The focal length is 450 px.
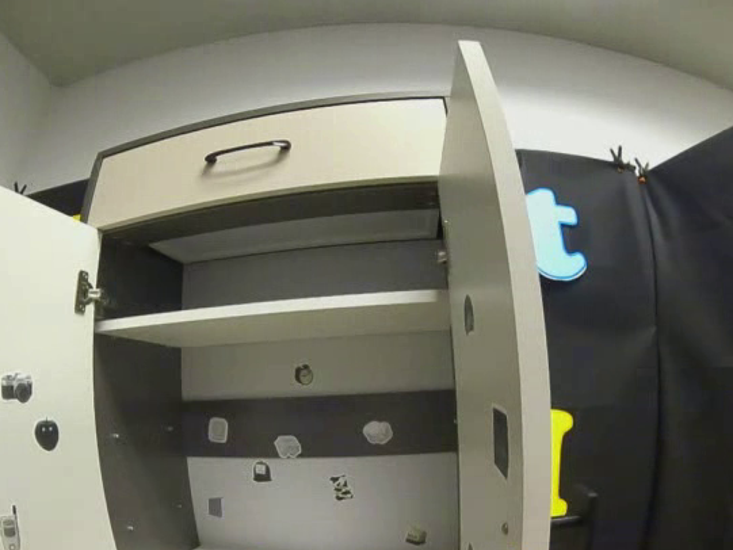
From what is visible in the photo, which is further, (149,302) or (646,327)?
(646,327)

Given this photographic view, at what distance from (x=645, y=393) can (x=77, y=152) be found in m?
0.609

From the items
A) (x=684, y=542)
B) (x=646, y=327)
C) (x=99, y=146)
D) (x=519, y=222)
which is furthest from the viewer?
(x=99, y=146)

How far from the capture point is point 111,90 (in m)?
0.438

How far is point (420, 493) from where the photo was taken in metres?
0.183

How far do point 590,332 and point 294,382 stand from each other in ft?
0.674

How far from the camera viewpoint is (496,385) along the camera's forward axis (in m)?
0.066

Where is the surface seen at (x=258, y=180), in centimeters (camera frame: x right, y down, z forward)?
(-3.8, -3.9, 14.8)

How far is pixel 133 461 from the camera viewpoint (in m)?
0.151

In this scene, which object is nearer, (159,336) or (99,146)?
(159,336)

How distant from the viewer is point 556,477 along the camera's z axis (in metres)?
0.238

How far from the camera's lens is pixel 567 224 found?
12.17 inches

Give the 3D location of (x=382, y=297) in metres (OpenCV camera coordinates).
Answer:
(0.005, 0.008, 0.137)

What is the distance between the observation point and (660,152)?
36.1 cm

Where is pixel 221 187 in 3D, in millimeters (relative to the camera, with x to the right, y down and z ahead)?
(-51, -37, 148)

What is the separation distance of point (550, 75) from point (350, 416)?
1.436 feet

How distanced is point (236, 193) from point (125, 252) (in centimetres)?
6.9

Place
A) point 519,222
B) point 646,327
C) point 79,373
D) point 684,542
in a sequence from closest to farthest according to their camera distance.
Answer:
1. point 519,222
2. point 79,373
3. point 684,542
4. point 646,327

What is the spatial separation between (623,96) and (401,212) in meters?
0.409

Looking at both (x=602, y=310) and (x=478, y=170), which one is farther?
(x=602, y=310)

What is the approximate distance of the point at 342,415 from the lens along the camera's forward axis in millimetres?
200

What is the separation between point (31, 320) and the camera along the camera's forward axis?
11.0cm

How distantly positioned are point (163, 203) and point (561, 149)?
0.337m
